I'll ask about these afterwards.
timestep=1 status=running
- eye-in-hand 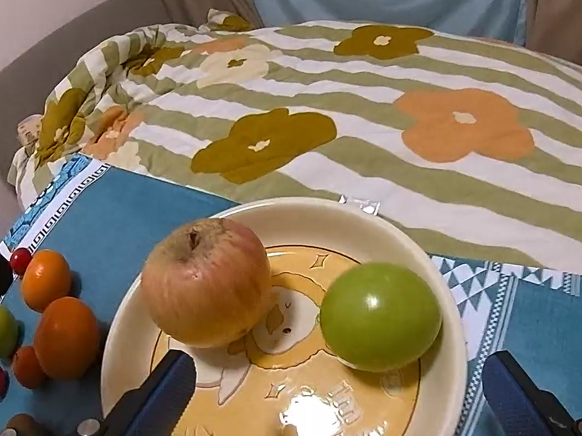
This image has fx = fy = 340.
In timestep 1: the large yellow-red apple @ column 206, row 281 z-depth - 146 millimeters
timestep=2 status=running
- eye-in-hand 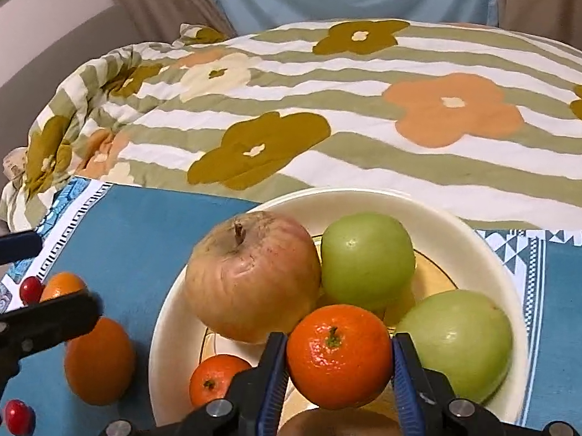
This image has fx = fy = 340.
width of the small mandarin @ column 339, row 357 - 33 millimeters
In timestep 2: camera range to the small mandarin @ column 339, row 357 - 99 millimeters
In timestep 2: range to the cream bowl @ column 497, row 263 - 163 millimeters
